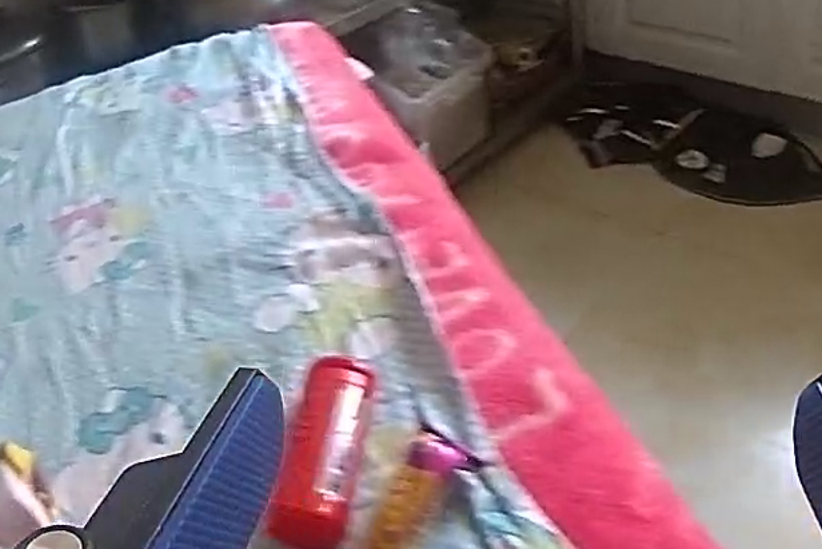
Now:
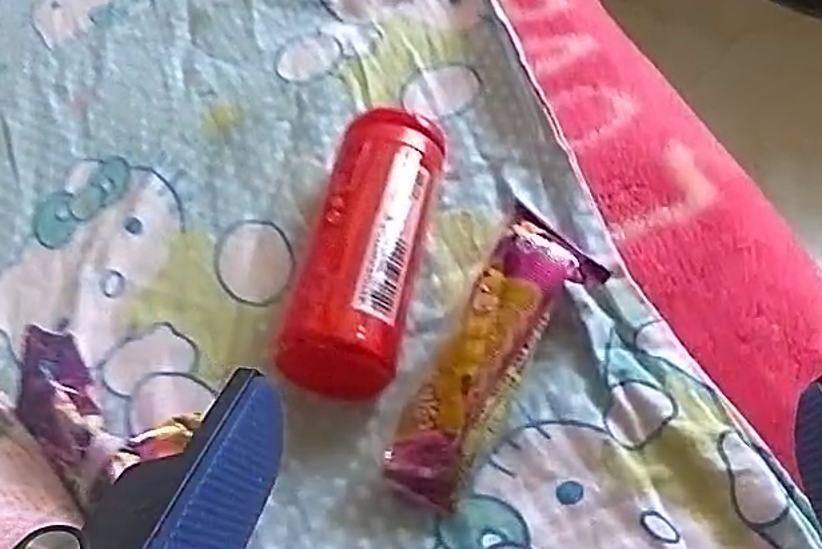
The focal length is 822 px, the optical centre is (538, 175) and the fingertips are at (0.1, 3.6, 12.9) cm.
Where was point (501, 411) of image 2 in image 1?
out of view
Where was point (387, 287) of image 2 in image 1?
[340, 478]
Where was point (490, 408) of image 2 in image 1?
out of view
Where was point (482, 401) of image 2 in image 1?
[403, 547]
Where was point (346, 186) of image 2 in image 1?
[308, 412]
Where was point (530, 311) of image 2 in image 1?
[432, 490]
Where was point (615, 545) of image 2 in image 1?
out of view
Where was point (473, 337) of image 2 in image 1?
[394, 507]
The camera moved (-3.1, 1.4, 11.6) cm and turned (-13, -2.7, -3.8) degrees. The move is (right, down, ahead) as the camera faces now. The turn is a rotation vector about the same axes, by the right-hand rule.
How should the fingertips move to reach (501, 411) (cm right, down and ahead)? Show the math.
Match in image 1: out of view, so can't triangulate
Estimated depth ≈ 19.4 cm
Right of the camera = (x - centre x) * depth / focal length = (501 - 538) * 19.4 / 822 = -0.9 cm
Down from the camera = (y - centre y) * depth / focal length = (411 - 175) * 19.4 / 822 = 5.6 cm
Offset = (right, down, depth) - fingertips = (-0.9, 5.6, 19.4) - (0.1, 3.6, 12.9) = (-1.0, 2.0, 6.5) cm
Between the fingers? no
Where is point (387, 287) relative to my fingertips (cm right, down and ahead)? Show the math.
Match in image 1: (340, 478)
Lens distortion: too large to triangulate
Estimated depth ≈ 21.3 cm
Right of the camera = (x - centre x) * depth / focal length = (387 - 538) * 21.3 / 822 = -3.9 cm
Down from the camera = (y - centre y) * depth / focal length = (287 - 175) * 21.3 / 822 = 2.9 cm
Offset = (right, down, depth) - fingertips = (-3.9, 2.9, 21.3) - (0.1, 3.6, 12.9) = (-4.0, -0.7, 8.4) cm
Between the fingers? no
